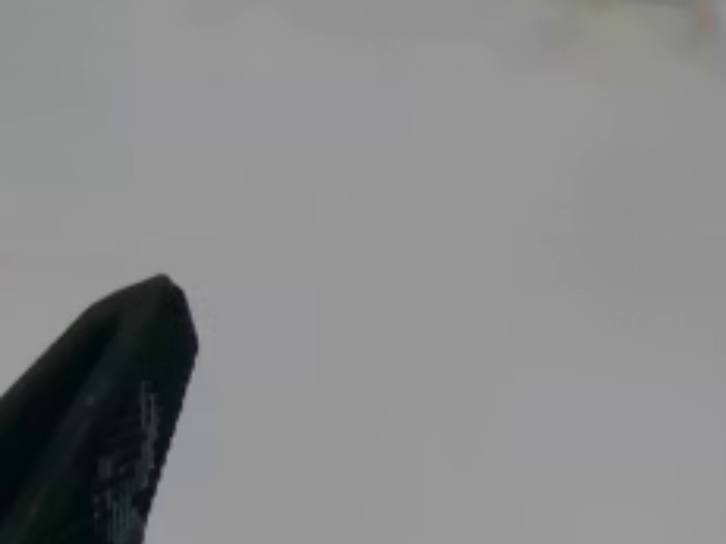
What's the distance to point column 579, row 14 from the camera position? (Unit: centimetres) 51
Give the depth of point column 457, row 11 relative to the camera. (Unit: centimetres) 51
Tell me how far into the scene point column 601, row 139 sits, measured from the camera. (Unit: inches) 17
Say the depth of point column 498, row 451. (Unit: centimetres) 29
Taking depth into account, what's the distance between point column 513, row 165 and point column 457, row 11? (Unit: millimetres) 134
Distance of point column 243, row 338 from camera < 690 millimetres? yes
